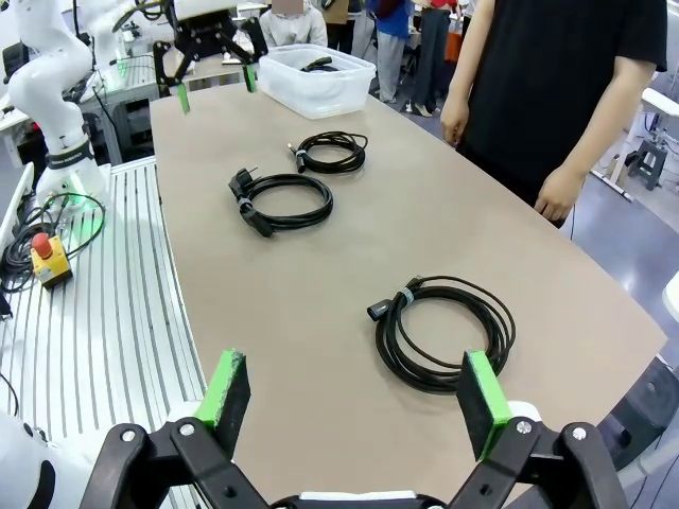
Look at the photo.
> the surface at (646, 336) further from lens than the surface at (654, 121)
Nope
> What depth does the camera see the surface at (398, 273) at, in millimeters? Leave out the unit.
500
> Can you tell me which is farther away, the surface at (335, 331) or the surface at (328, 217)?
surface at (328, 217)
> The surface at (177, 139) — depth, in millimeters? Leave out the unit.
773
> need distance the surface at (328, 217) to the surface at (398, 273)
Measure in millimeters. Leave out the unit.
148
